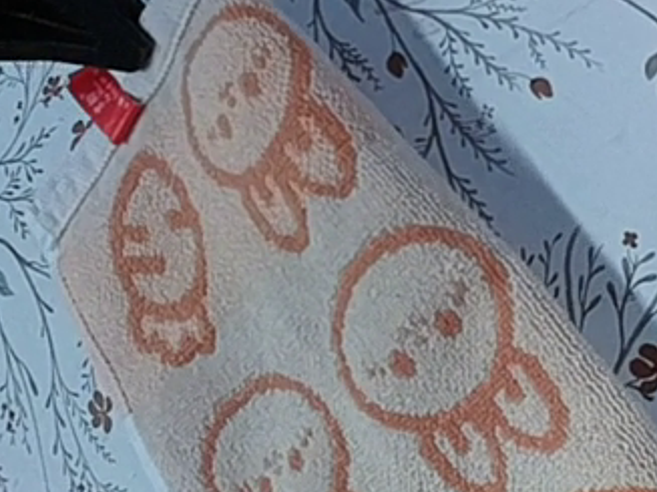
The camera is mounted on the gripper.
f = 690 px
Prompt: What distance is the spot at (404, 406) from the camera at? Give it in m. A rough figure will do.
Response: 0.16

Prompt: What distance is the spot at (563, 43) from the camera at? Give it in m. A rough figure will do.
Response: 0.17

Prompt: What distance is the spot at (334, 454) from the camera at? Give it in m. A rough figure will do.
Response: 0.17

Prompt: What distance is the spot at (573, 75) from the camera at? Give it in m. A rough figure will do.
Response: 0.17

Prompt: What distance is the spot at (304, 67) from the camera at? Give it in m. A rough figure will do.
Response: 0.18

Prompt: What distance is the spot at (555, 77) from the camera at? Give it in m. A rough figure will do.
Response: 0.17

